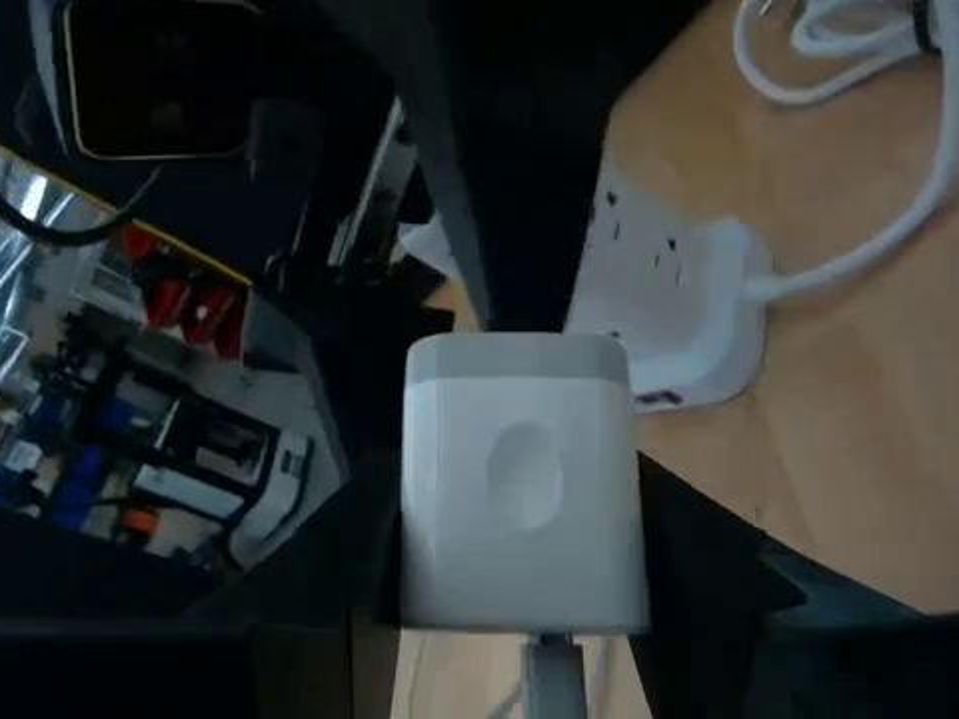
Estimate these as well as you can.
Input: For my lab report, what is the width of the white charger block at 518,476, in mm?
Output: The white charger block at 518,476: about 30 millimeters.
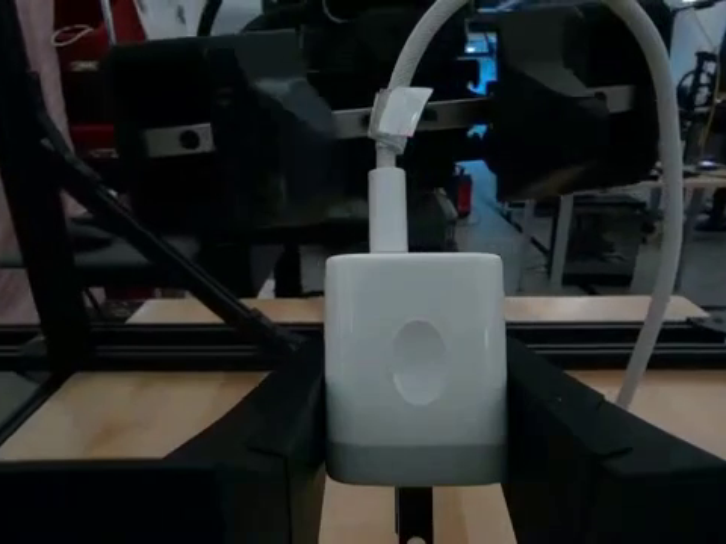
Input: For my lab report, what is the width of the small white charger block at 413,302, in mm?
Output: The small white charger block at 413,302: about 31 millimeters.
